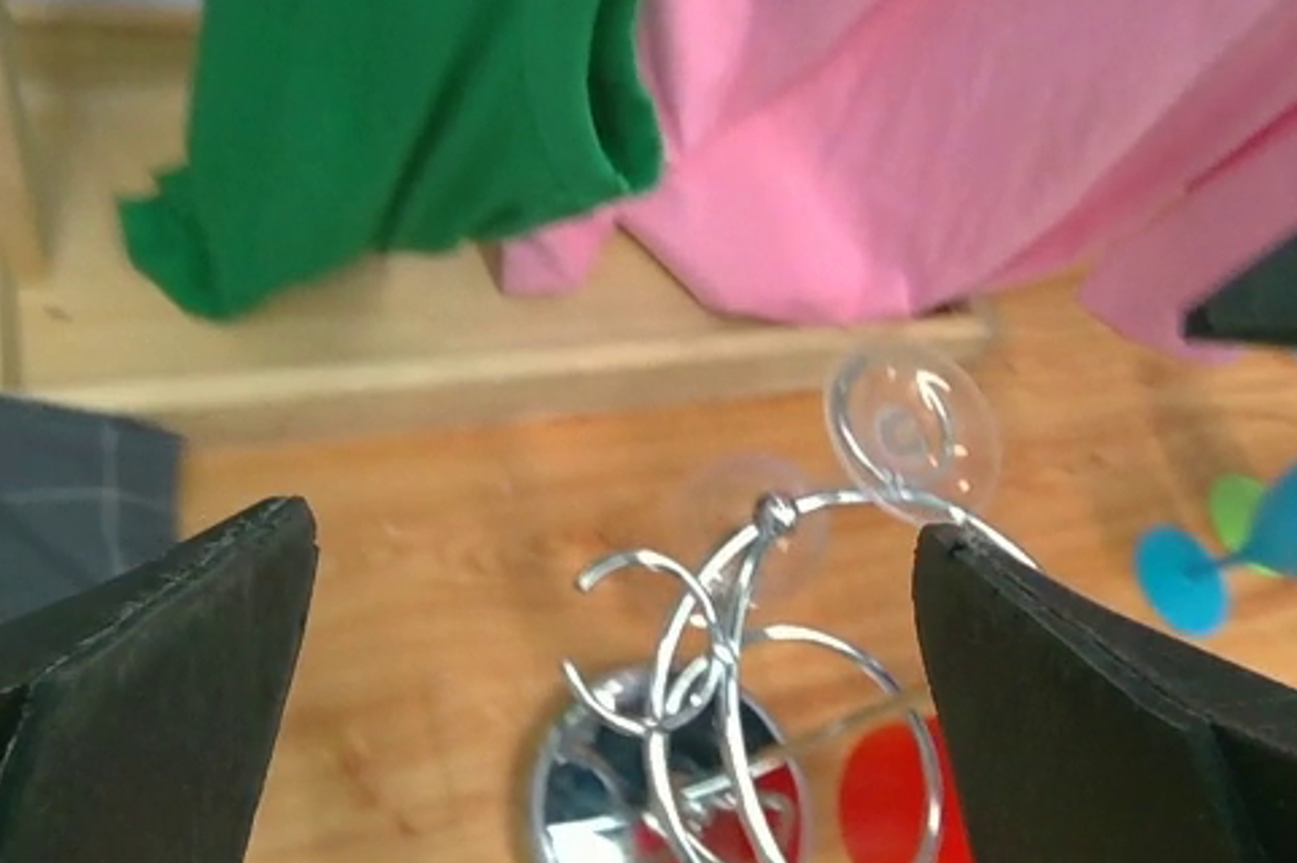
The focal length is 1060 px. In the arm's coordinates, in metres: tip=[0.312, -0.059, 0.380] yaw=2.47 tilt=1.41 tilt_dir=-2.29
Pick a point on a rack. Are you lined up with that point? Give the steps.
Rack: at (351, 335)
Spot straight below the gripper: (333, 850)
Offset right in the image ~ -0.030 m
Offset up in the image ~ 0.250 m
Image right, in the arm's axes = (cos(yaw), sin(yaw)) = (cos(2.47), sin(2.47)) = (-0.783, 0.622)
Image up, in the arm's axes = (-sin(yaw), cos(yaw)) = (-0.622, -0.783)
Move = offset right * image right + offset up * image up = -0.030 * (-0.783, 0.622) + 0.250 * (-0.622, -0.783) = (-0.132, -0.214) m
Target = tip + move = (0.312, -0.059) + (-0.132, -0.214) = (0.180, -0.273) m
Distance to move = sqrt((-0.132)**2 + (-0.214)**2) = 0.251 m
Lined up (within 0.02 m)? 0.251 >= 0.02, so no
